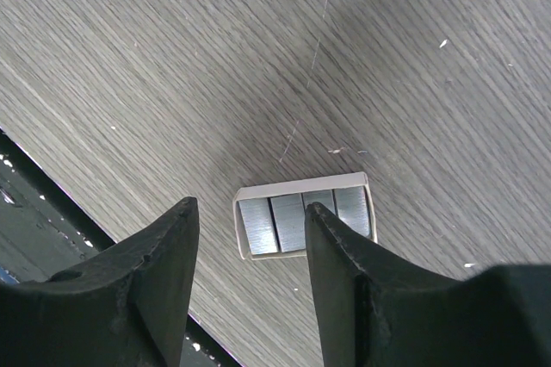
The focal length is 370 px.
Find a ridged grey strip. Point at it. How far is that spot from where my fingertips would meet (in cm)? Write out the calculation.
Where the fingertips would meet: pixel (250, 210), depth ≈ 14.9 cm
Ridged grey strip: pixel (253, 207), depth ≈ 15.8 cm
Forward = object depth - fingertip depth = 15.8 - 14.9 = 0.9 cm
Right of the fingertips ≈ 0.1 cm
Down from the fingertips ≈ 0.0 cm
Distance = √(forward² + right² + down²) = √(0.9² + 0.1² + 0.0²) = 0.9 cm
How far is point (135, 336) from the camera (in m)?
0.074
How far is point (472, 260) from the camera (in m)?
0.160
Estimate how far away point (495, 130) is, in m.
0.141
